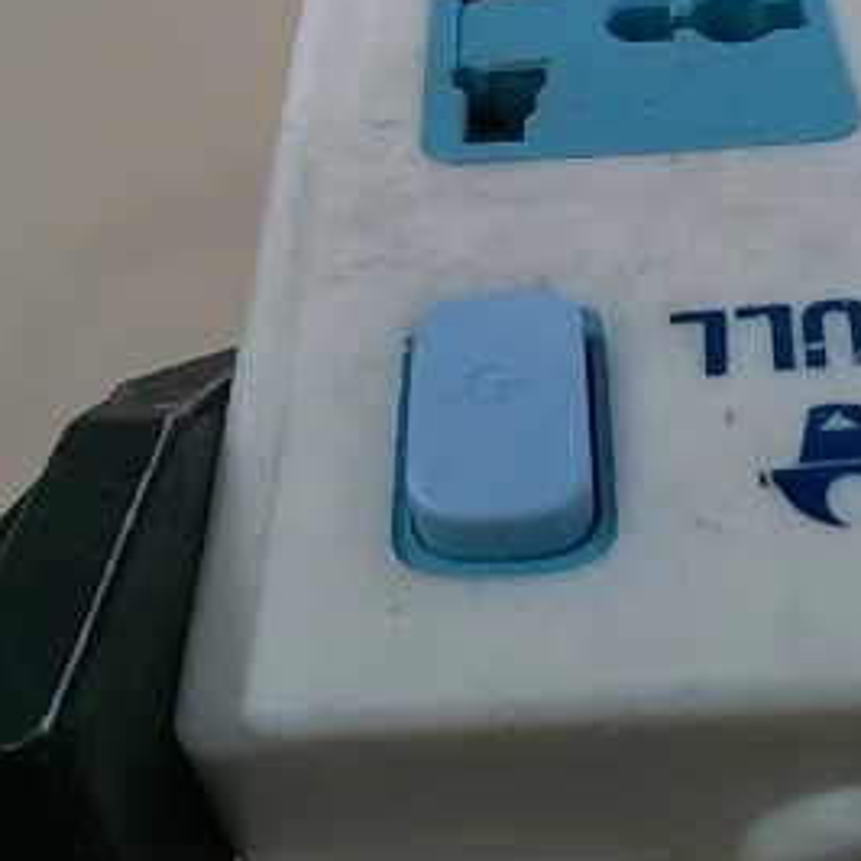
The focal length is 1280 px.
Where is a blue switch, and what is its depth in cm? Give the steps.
Position in the image: (496, 435)
Opposite edges: (406, 427), (593, 427)
Apparent size = 593 - 406 = 187 px
True size ≈ 1.1 cm
Depth = focal length × true size / apparent size = 1280 × 1.1 / 187 = 7.5 cm
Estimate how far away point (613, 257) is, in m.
0.084
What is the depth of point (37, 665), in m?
0.060
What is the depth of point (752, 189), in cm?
8.8
